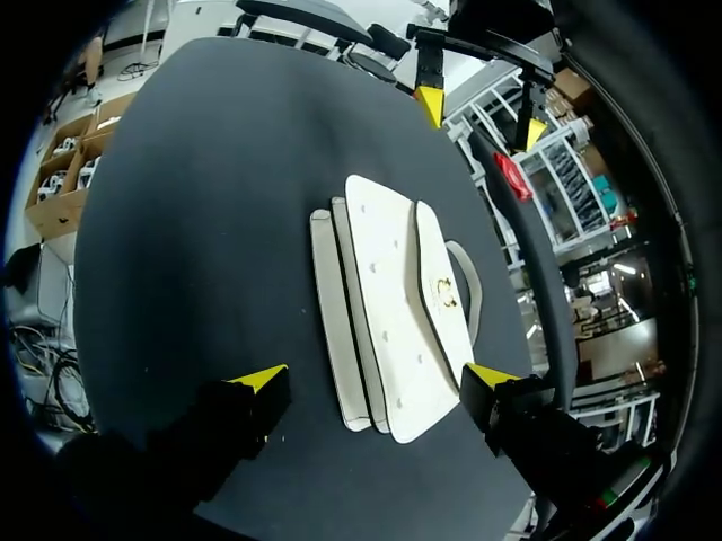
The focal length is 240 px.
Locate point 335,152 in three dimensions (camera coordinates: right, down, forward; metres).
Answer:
(-0.048, -0.157, 0.262)

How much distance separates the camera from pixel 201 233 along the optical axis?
145mm

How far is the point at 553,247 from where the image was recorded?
76.35 inches

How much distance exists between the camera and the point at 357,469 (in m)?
0.16

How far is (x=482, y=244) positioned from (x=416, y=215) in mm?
289

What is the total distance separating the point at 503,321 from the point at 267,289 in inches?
16.07

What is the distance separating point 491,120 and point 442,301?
3.59m

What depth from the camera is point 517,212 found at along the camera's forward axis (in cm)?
87.4

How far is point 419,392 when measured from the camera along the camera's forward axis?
153 mm

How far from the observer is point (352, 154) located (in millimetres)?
280

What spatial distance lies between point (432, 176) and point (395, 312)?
1.081 feet

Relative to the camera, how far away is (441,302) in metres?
0.19

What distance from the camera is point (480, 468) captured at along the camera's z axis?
250mm

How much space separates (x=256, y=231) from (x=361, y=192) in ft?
0.30

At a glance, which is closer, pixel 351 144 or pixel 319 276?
pixel 319 276

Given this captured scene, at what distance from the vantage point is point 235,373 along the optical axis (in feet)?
0.44

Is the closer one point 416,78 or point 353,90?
point 416,78

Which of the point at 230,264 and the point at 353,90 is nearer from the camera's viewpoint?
the point at 230,264

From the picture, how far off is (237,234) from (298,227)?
56mm

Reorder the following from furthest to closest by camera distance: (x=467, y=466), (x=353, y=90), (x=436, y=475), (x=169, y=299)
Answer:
(x=353, y=90)
(x=467, y=466)
(x=436, y=475)
(x=169, y=299)

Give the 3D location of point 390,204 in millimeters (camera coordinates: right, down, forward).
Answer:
(14, -64, 196)

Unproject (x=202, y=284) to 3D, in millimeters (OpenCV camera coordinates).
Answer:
(-122, 4, 138)

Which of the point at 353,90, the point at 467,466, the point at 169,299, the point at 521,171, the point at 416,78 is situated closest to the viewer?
the point at 169,299
